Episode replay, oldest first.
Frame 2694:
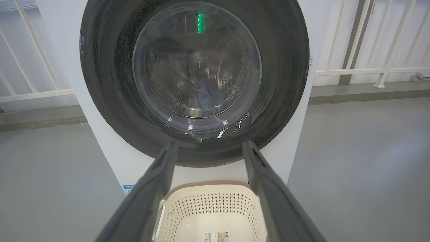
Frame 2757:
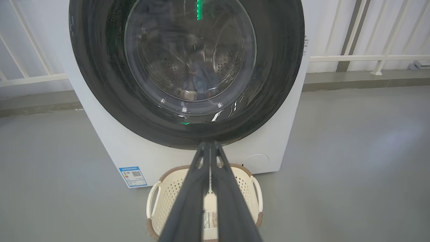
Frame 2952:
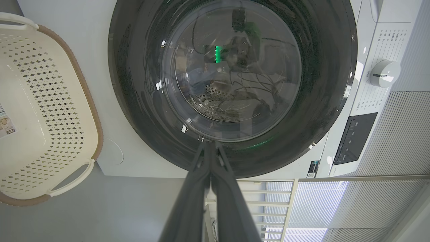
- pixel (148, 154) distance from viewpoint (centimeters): 46.2
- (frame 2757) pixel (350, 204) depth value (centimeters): 51.2
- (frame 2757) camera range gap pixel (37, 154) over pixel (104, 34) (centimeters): 48.5
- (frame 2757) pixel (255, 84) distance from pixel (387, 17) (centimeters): 141.1
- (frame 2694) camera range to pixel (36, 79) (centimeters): 98.4
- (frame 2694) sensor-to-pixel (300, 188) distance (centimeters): 61.4
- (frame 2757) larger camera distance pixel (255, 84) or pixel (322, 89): pixel (322, 89)
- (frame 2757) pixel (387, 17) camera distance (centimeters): 103.2
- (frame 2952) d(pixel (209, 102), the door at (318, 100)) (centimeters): 22.9
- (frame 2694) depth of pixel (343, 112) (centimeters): 113.4
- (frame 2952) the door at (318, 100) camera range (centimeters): 31.4
